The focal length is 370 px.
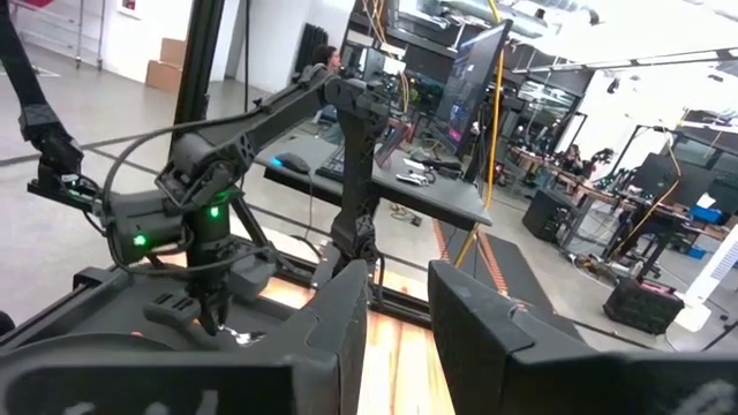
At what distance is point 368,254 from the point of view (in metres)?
0.723

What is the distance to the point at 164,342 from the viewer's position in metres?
0.510

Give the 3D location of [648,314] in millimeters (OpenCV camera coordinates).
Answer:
(2461, 911, 3213)

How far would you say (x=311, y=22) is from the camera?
5.281 meters

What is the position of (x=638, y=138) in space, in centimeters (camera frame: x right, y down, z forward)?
(354.6, -92.3, 481.0)

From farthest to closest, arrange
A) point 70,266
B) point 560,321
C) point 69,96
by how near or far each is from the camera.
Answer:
point 69,96 → point 560,321 → point 70,266

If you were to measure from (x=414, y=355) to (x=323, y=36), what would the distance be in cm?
540.5

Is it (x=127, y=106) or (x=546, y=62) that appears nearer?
(x=127, y=106)

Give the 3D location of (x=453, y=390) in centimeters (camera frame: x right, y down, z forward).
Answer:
(2.0, 4.1, 8.3)

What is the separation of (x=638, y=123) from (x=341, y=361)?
6.035m

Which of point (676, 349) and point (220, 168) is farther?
point (676, 349)

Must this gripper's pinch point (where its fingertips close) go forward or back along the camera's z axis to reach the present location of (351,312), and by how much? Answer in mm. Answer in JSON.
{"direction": "back", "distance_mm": 36}

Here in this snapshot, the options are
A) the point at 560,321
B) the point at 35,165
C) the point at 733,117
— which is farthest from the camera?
the point at 733,117

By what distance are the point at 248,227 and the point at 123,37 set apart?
5.637 m

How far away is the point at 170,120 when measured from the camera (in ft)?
13.658

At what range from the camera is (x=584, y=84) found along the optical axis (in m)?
5.106

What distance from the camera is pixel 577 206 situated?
14.933 feet

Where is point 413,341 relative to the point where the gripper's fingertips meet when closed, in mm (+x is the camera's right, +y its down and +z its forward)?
(78, 232, 596)

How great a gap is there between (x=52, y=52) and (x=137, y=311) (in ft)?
20.710

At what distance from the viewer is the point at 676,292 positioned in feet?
10.911

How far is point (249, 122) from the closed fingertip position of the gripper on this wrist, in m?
0.387

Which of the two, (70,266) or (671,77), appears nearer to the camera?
(70,266)

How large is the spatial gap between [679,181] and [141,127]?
5477 millimetres

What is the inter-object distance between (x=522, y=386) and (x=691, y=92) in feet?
20.311

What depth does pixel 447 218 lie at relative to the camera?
44.51 inches

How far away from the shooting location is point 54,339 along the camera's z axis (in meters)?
0.434

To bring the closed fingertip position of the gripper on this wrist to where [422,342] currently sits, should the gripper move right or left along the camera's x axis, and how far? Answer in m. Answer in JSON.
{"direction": "right", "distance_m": 0.097}
